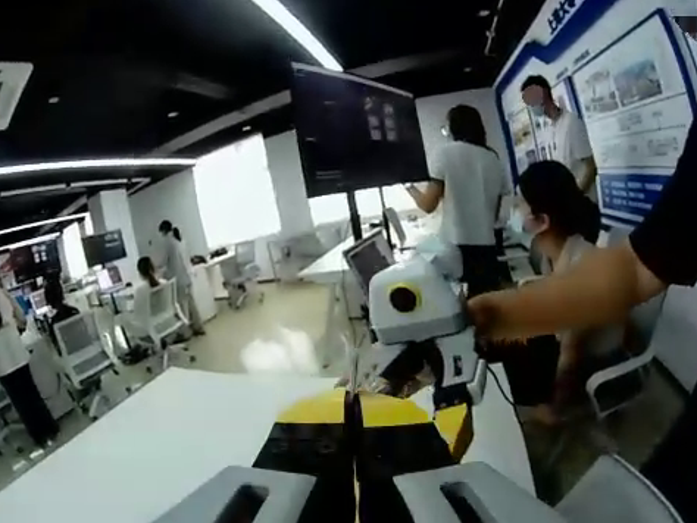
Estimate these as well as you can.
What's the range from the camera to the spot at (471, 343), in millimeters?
The depth is 222 mm.
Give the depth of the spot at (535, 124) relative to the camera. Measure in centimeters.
259.4 cm or so.
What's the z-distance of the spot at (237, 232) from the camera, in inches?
Close to 208.7 in.
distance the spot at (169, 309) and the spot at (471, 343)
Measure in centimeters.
Roughly 314.1 cm in a straight line.
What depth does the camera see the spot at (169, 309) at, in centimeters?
270.9 cm from the camera.
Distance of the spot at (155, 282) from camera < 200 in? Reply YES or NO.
YES
